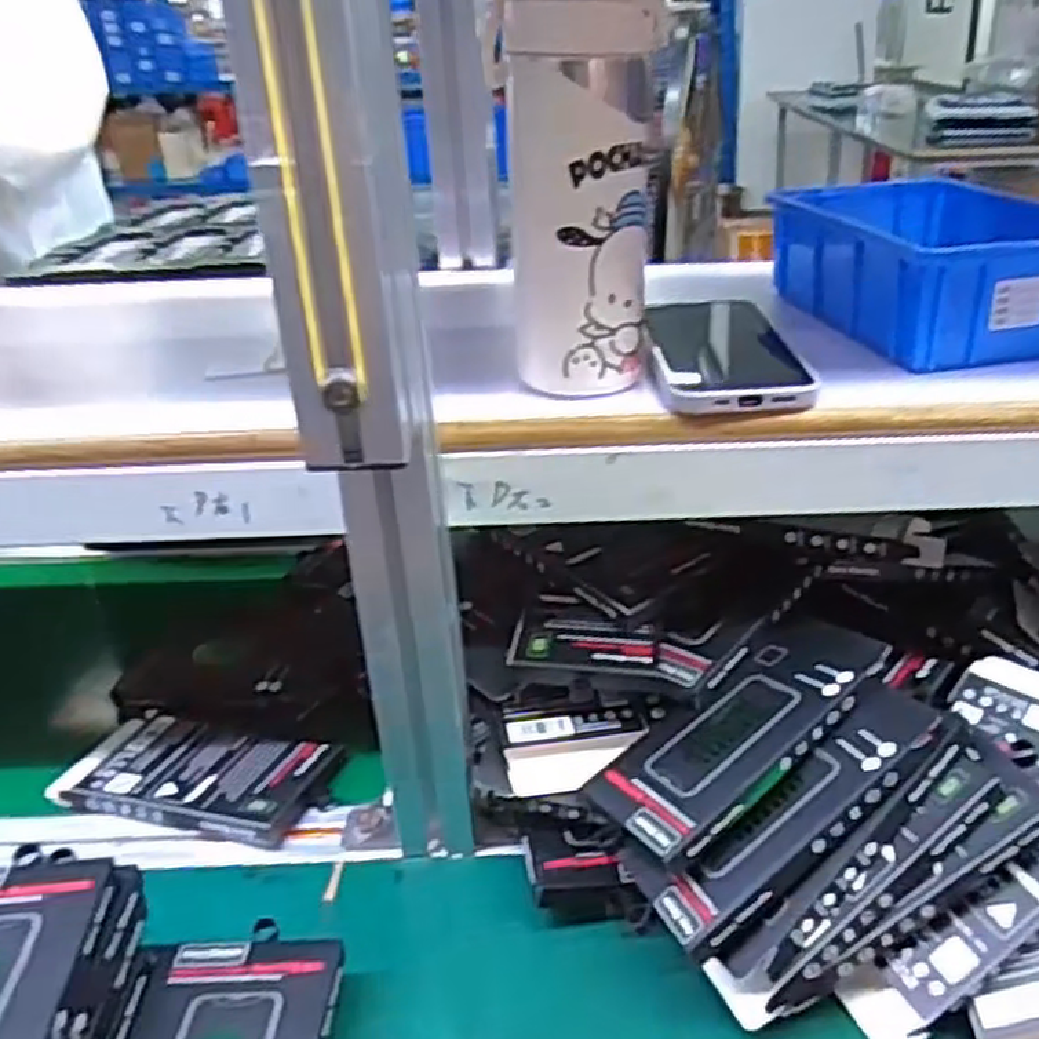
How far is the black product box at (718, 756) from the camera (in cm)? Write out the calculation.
Edge pixels: (623, 831), (862, 634)
Real size ≈ 15.4 cm
Size in the image = √((862 − 623)² + (831 − 634)²) = 310 px
Focal length ≈ 990 px
Distance from the camera = focal length × real size ÷ size in the image = 990 × 15.4 ÷ 310 = 49.2 cm
